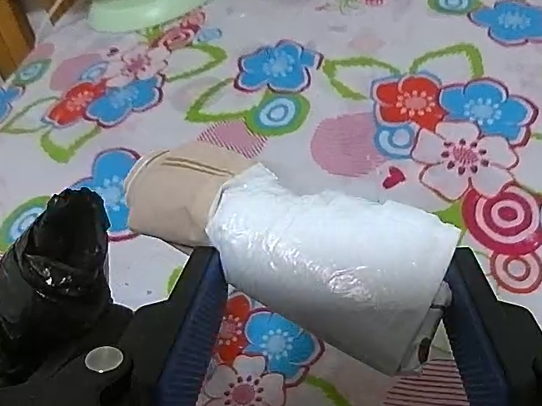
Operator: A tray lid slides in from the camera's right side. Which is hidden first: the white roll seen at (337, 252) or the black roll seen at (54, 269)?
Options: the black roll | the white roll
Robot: the white roll
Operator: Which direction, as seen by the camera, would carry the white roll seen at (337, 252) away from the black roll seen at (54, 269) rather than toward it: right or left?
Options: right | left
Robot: right
